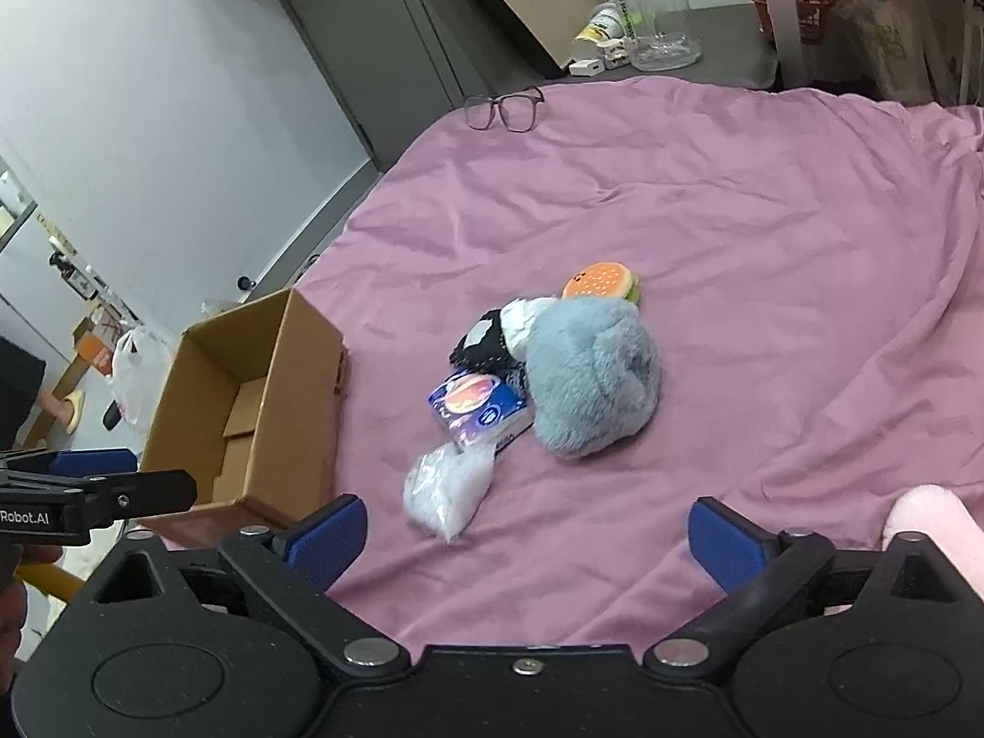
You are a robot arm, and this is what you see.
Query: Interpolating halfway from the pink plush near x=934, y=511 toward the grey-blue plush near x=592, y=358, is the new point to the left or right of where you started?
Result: Left.
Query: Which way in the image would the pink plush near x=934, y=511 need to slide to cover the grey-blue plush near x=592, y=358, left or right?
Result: Left.
